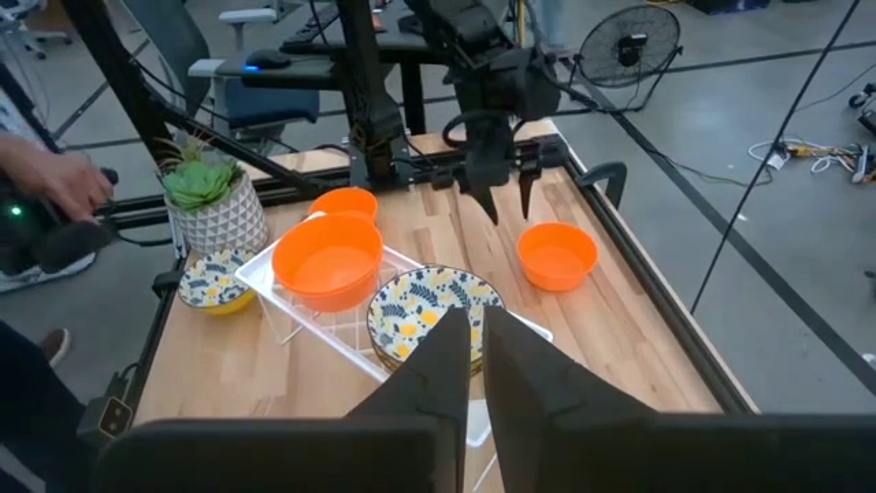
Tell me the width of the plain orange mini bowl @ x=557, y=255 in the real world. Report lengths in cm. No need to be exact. 12 cm.
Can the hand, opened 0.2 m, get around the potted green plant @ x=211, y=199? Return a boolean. True
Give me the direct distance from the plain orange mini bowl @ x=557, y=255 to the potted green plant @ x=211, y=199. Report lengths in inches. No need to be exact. 22 in.
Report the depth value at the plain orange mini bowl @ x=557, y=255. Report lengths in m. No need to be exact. 0.72 m.
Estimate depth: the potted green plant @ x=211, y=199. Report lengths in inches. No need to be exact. 27 in.
